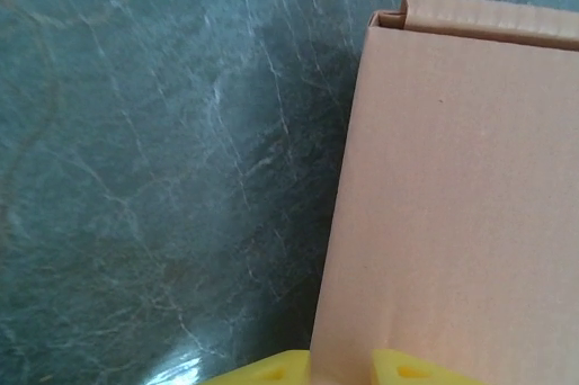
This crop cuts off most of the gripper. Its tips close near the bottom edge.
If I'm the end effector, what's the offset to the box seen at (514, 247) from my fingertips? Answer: right 37 mm; up 24 mm; forward 12 mm
